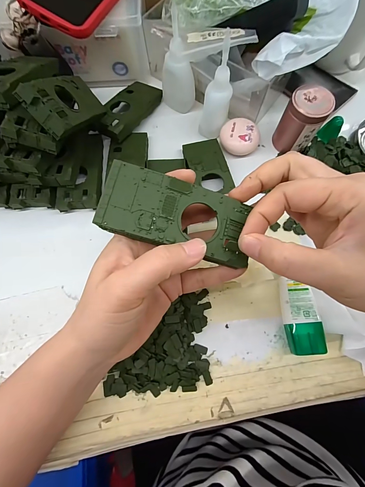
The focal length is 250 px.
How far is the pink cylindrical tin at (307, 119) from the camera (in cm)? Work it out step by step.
Edges: (328, 90), (279, 155)
Real size ≈ 9.6 cm
Apparent size = √((328 − 279)² + (155 − 90)²) = 81 px
Distance from the camera = focal length × real size / apparent size = 250 × 9.6 / 81 = 29.6 cm
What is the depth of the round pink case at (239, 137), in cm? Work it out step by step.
Edges: (219, 137), (259, 137)
Real size ≈ 5.1 cm
Apparent size = 259 − 219 = 40 px
Distance from the camera = focal length × real size / apparent size = 250 × 5.1 / 40 = 31.9 cm
